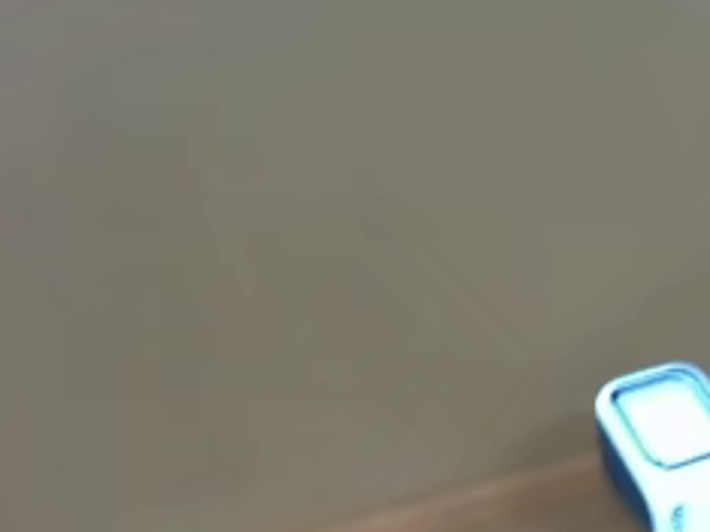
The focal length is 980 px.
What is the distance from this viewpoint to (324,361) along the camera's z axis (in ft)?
2.322

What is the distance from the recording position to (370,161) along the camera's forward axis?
662 mm

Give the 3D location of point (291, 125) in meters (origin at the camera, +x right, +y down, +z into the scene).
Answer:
(-0.037, -0.088, 0.645)

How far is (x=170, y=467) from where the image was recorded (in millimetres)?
715

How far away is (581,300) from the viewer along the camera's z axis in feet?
2.404

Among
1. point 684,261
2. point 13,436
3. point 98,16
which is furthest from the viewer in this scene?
point 684,261

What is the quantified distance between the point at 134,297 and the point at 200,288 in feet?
0.134

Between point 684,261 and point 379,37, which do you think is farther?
point 684,261

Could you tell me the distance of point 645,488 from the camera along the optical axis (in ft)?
2.090

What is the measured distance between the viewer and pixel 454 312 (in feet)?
2.345

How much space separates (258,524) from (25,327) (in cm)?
21.8

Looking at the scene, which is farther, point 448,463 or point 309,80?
point 448,463

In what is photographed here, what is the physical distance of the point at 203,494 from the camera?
28.63 inches

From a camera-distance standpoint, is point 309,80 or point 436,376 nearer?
point 309,80

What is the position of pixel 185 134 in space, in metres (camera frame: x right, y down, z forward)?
(-0.099, -0.079, 0.634)

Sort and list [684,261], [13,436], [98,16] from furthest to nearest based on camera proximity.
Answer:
[684,261]
[13,436]
[98,16]

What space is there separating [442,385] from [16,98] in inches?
13.25

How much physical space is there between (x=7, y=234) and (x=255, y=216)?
144 mm

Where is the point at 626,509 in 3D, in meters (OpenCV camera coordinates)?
(0.203, 0.183, 0.706)

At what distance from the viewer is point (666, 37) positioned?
0.670m

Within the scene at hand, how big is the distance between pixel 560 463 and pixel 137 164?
0.391 m

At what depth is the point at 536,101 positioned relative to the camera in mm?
669
